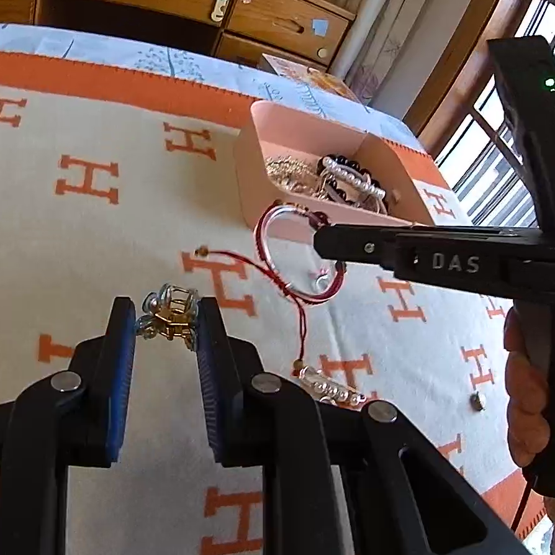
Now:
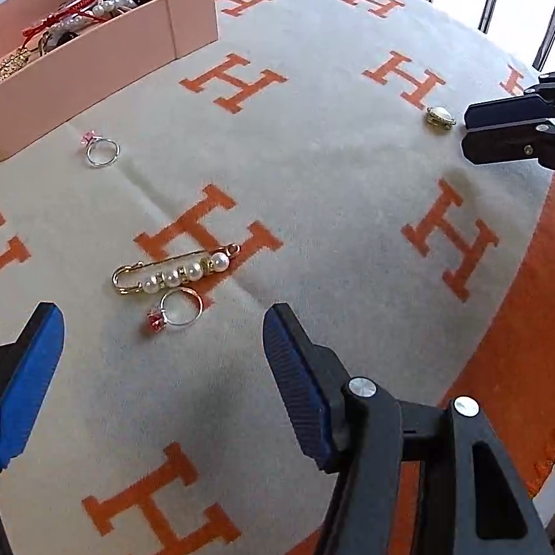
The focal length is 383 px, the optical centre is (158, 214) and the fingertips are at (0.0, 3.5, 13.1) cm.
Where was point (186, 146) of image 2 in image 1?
[364, 321]
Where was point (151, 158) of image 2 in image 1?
[345, 313]
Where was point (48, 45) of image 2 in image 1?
[328, 186]
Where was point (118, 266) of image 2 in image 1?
[307, 365]
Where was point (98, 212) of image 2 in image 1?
[305, 323]
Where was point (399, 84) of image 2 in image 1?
[473, 367]
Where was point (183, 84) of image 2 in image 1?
[378, 280]
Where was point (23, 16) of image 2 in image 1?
[310, 135]
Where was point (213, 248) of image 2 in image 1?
[353, 390]
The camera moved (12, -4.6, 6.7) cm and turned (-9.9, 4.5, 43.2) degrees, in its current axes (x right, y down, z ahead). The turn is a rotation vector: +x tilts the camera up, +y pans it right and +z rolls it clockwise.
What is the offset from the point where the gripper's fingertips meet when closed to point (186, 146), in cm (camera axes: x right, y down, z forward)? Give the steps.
Match in image 1: (364, 321)
Lens distortion: too large to triangulate
Estimated depth ≈ 19.4 cm
Right of the camera = (x − centre x) × depth / focal length = (186 − 158) × 19.4 / 383 = 1.4 cm
Down from the camera = (y − centre y) × depth / focal length = (146 − 214) × 19.4 / 383 = -3.4 cm
Offset = (right, down, depth) − fingertips = (1.4, -3.4, 19.4) − (0.0, 3.5, 13.1) = (1.4, -6.9, 6.3) cm
Between the fingers? no
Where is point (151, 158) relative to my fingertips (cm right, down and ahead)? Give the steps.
Match in image 1: (345, 313)
Lens distortion: too large to triangulate
Estimated depth ≈ 19.4 cm
Right of the camera = (x − centre x) × depth / focal length = (151 − 158) × 19.4 / 383 = -0.4 cm
Down from the camera = (y − centre y) × depth / focal length = (158 − 214) × 19.4 / 383 = -2.8 cm
Offset = (right, down, depth) − fingertips = (-0.4, -2.8, 19.4) − (0.0, 3.5, 13.1) = (-0.4, -6.3, 6.3) cm
Between the fingers? no
